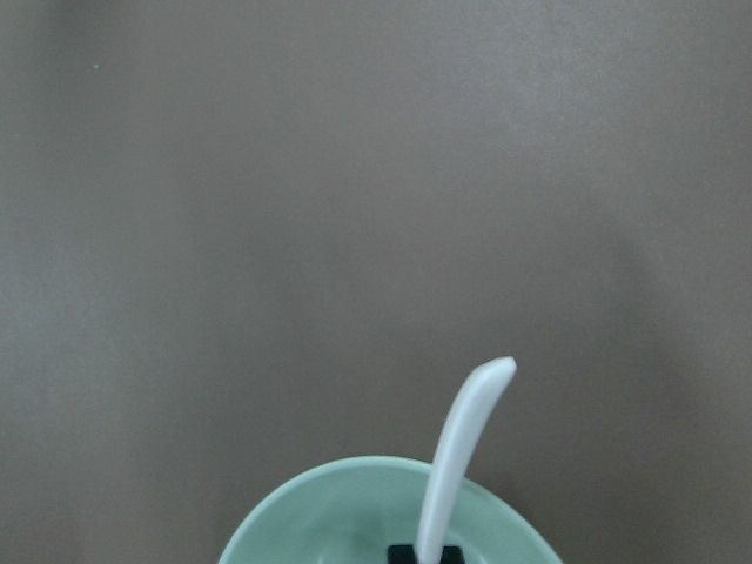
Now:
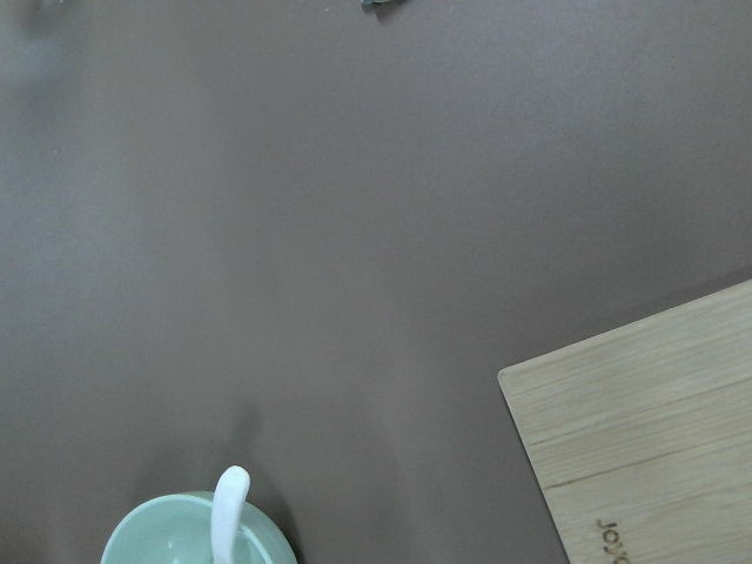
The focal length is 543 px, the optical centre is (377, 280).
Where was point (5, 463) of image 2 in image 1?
[15, 495]
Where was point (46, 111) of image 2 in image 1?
[85, 23]
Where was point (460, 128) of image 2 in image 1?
out of view
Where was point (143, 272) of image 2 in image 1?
[227, 187]
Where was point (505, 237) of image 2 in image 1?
out of view
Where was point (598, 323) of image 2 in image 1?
out of view
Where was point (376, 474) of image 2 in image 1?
[647, 415]
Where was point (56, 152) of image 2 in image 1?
[99, 66]
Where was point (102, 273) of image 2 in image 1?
[166, 201]
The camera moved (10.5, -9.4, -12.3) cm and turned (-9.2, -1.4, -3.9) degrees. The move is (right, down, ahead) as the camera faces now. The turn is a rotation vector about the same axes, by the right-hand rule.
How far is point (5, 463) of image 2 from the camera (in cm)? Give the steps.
Match in image 1: (15, 495)
Lens distortion: small
With the camera's turn undone = (15, 495) rotated by (9.2, 1.4, 3.9) degrees = (39, 374)
Shift in y = 374 - 463 = -89 px
Pixels from centre = 374 - 280 = 94 px
Depth = (focal length * move down - pixels from centre * move ahead) / shift = (543 * (-9.4) - 94 * (-12.3)) / (-89) = (-5104.2 - (-1156.2)) / (-89) = -3948 / (-89) = 44.4 cm
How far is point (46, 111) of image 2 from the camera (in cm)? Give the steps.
Match in image 1: (85, 23)
Lens distortion: small
With the camera's turn undone = (85, 23) rotated by (9.2, 1.4, 3.9) degrees = (97, -111)
Shift in y = -111 - 111 = -222 px
Pixels from centre = -111 - 280 = -391 px
Depth = (focal length * move down - pixels from centre * move ahead) / shift = (543 * (-9.4) - (-391) * (-12.3)) / (-222) = (-5104.2 - 4809.3) / (-222) = -9913.5 / (-222) = 44.7 cm
